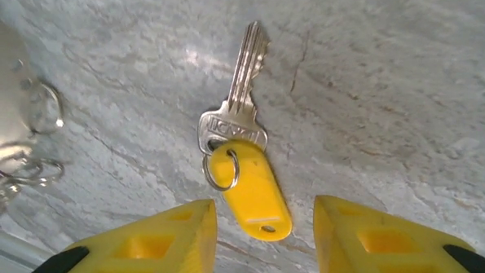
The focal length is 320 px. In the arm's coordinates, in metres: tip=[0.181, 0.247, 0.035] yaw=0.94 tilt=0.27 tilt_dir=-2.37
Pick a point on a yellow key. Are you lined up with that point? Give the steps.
Yellow key: at (249, 182)
Spot straight below the gripper: (282, 166)
Gap right in the image ≈ -0.012 m
Gap up in the image ≈ -0.006 m
Image right, in the arm's axes = (cos(yaw), sin(yaw)) = (cos(0.94), sin(0.94)) = (0.590, 0.808)
Image up, in the arm's axes = (-sin(yaw), cos(yaw)) = (-0.808, 0.590)
Move = gap right × image right + gap up × image up = -0.012 × (0.590, 0.808) + (-0.006) × (-0.808, 0.590) = (-0.002, -0.013) m
New position = tip + move = (0.181, 0.247) + (-0.002, -0.013) = (0.179, 0.234) m
Distance to move = √((-0.002)² + (-0.013)²) = 0.013 m
Lined up (within 0.02 m)? 0.013 < 0.02, so yes
